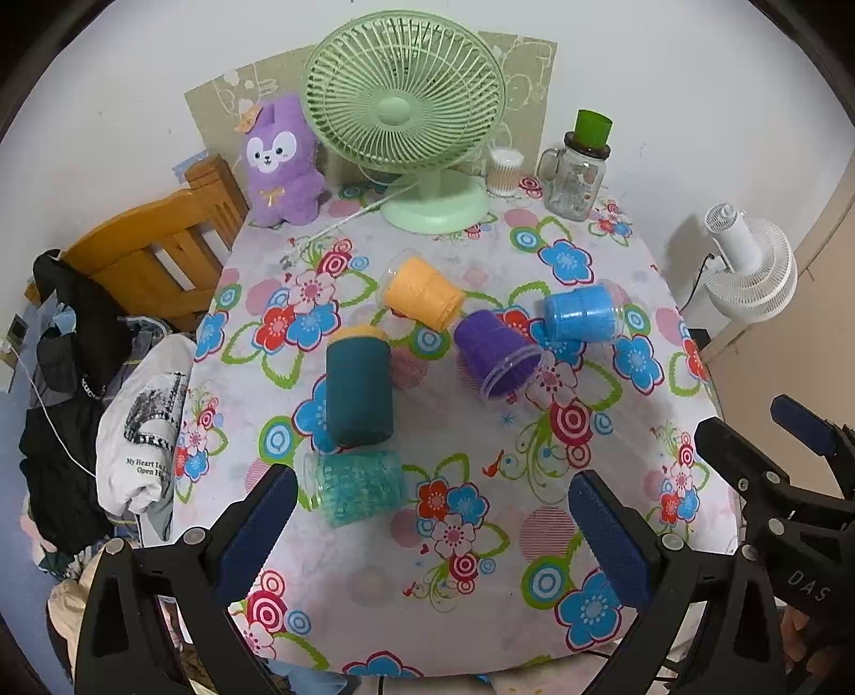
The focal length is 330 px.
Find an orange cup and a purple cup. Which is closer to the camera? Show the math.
Orange cup: pixel (424, 293), depth: about 33.5 cm
Purple cup: pixel (497, 354), depth: about 28.5 cm
Comparison: 28.5 < 33.5
Closer to the camera: purple cup
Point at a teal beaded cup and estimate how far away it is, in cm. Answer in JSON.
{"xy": [356, 485], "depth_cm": 25.0}
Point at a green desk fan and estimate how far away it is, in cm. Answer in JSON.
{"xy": [409, 115], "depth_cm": 24.8}
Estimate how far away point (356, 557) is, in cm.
27.6
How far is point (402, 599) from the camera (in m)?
0.257
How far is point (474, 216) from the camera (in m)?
0.458
